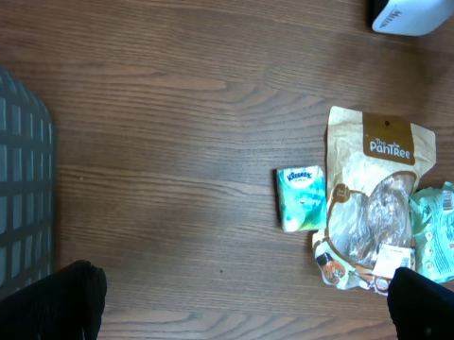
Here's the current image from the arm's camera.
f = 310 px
vertically in the picture, does the PanTree bag seen at [384, 161] go down or up to reach the green packet?
Answer:
down
Given that the Kleenex pack won't move, must the PanTree bag seen at [384, 161] go left or right to reach it?
Answer:
left
what's the camera-frame offset from the Kleenex pack seen at [300, 196] to the green packet seen at [439, 231] (left/right, up/down, forward/back)? In meters, please.
Answer:
0.19 metres to the right, 0.05 metres down, 0.03 metres forward
